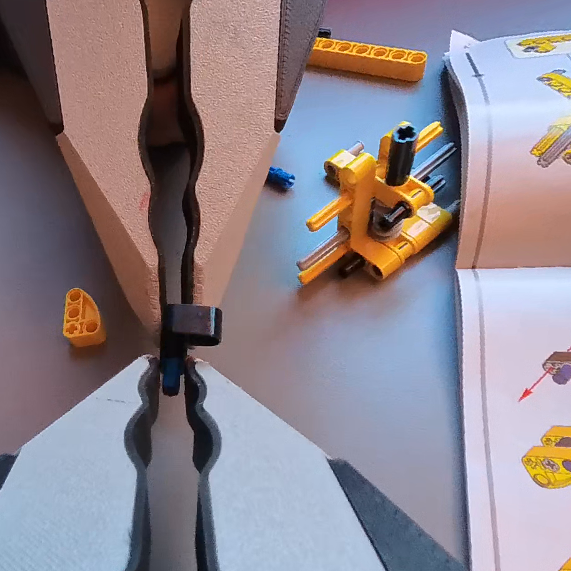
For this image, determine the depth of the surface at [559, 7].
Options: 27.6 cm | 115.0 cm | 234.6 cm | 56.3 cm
27.6 cm
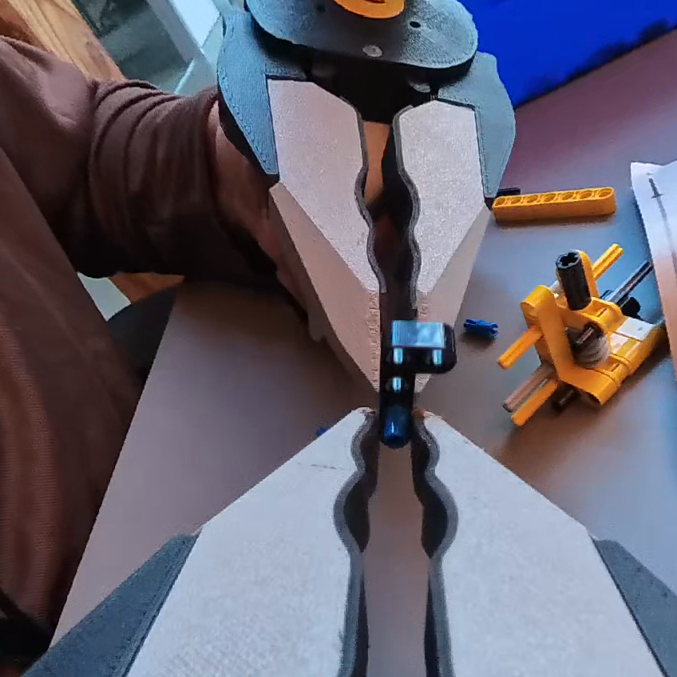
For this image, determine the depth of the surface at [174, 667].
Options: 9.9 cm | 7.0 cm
7.0 cm
